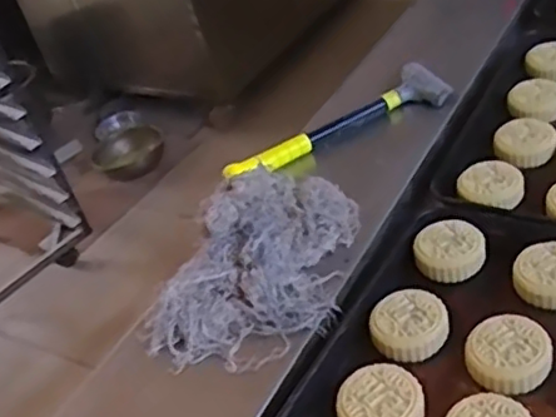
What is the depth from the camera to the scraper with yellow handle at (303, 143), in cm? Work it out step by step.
Edge pixels: (222, 172), (448, 84)
True size across the line of sight ≈ 30.5 cm
Apparent size = √((448 - 222)² + (172 - 84)²) = 243 px
Focal length ≈ 730 px
Depth = focal length × true size / apparent size = 730 × 30.5 / 243 = 91.6 cm
